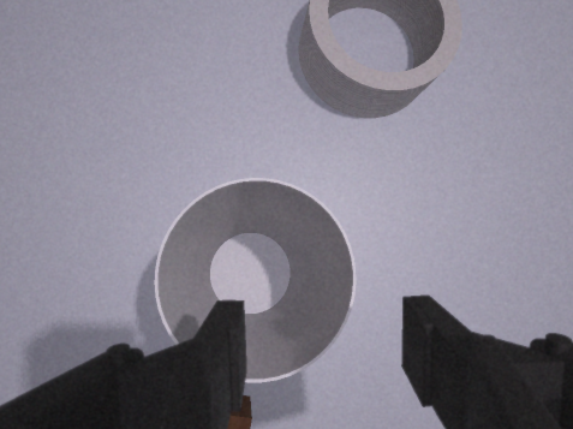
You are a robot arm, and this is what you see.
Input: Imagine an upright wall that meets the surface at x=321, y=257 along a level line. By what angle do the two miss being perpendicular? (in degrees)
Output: 85°
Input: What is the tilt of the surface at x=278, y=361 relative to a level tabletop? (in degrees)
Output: 85°
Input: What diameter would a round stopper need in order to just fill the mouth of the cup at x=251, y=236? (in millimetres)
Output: 73 mm
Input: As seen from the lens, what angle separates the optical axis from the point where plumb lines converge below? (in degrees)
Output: 10°
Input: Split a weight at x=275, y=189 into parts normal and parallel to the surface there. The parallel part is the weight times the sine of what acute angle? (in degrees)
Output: 85°
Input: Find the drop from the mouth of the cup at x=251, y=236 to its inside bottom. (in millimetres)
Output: 116 mm
